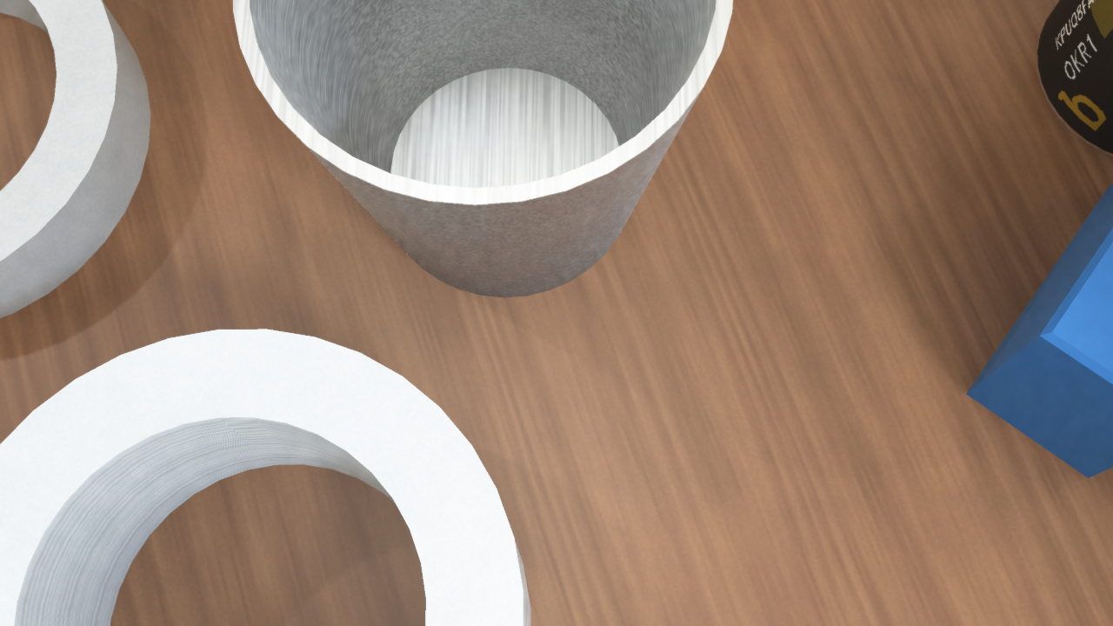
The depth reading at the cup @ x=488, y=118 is 30.2 centimeters.
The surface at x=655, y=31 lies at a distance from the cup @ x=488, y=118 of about 5.9 centimeters.
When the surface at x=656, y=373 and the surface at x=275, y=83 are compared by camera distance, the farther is the surface at x=656, y=373.
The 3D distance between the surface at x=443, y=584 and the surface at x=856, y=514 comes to 10.3 centimeters.
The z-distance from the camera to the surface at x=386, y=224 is 24.7 centimeters.
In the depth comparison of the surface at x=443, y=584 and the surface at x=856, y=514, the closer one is the surface at x=443, y=584.
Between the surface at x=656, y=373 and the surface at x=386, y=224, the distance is 7.7 centimeters.
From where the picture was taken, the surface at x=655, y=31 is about 25.8 centimeters away.
